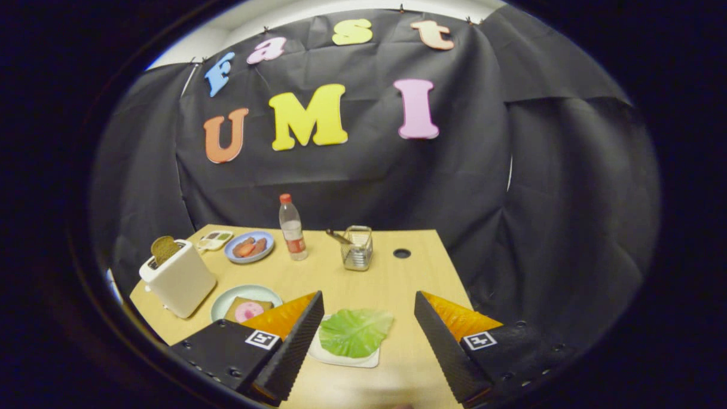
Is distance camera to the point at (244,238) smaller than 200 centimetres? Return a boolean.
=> True
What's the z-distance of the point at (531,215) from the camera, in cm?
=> 50.6 centimetres
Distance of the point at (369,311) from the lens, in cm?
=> 35.1 centimetres
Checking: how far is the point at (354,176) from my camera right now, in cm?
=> 79.6 centimetres
